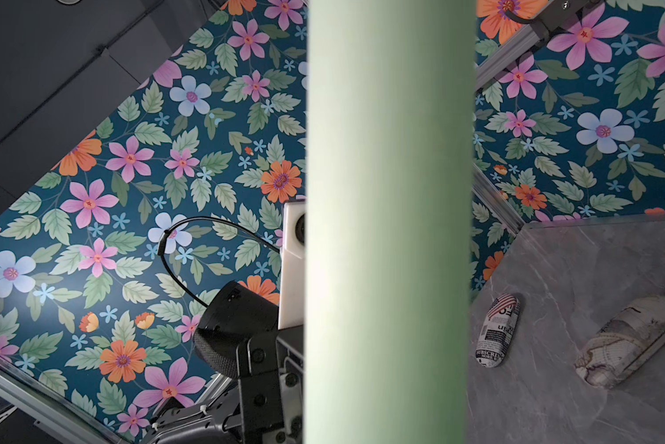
In the depth comparison of the beige oval case seen at [628, 342] and the newsprint oval case seen at [495, 330], the closer one is the beige oval case.
The 3D distance between the beige oval case seen at [628, 342] and the newsprint oval case seen at [495, 330] comes to 0.231 m.
In the real world, the longest dimension of the newsprint oval case seen at [495, 330] is about 0.165 m.
